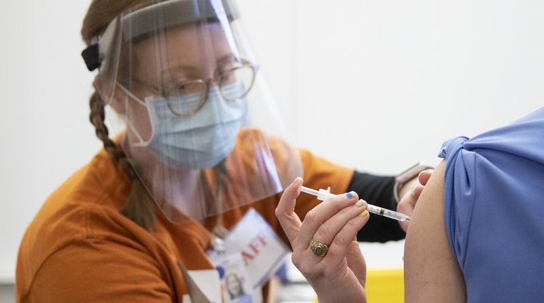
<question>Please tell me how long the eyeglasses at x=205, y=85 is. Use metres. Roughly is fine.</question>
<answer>Around 0.13m.</answer>
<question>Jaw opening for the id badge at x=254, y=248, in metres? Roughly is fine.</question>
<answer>Around 0.08m.</answer>
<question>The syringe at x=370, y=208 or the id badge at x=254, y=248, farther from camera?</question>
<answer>The id badge.</answer>
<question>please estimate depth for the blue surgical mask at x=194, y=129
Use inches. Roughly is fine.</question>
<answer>Around 39in.</answer>
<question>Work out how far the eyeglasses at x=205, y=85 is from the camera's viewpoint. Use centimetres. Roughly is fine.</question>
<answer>Around 97cm.</answer>
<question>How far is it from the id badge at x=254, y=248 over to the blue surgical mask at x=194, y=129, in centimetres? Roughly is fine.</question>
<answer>Around 20cm.</answer>
